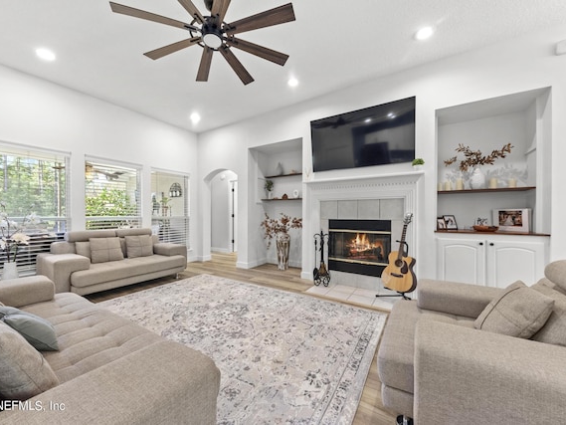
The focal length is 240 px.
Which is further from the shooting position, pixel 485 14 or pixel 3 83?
pixel 3 83

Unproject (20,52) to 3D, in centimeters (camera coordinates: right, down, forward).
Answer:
(-316, -193, 280)

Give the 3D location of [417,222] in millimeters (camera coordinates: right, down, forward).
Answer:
(1760, 131, 3287)

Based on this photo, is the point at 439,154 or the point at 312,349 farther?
the point at 439,154

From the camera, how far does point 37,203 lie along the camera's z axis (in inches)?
134

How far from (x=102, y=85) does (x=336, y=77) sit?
3.47 m

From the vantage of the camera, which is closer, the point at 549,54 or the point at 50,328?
the point at 50,328

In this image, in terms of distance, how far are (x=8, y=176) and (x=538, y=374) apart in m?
5.25

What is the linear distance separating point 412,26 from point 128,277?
15.1ft

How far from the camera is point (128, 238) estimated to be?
13.1ft

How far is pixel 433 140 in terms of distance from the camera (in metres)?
3.20

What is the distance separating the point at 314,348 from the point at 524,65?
145 inches

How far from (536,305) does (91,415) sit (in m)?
1.80

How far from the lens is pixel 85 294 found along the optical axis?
9.83 feet

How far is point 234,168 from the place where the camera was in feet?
16.8

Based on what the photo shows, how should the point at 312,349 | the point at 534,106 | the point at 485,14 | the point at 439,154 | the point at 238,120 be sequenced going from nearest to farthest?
the point at 312,349 → the point at 485,14 → the point at 534,106 → the point at 439,154 → the point at 238,120

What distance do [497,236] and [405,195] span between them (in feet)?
3.48

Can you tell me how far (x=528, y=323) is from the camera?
3.87 feet

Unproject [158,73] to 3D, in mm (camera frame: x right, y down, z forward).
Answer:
(-1715, -1913, 3278)

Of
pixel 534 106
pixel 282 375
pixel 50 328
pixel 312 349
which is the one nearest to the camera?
pixel 50 328

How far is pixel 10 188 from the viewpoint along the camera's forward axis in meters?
3.17

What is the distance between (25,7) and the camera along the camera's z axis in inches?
85.7

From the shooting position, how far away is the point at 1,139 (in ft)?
9.99
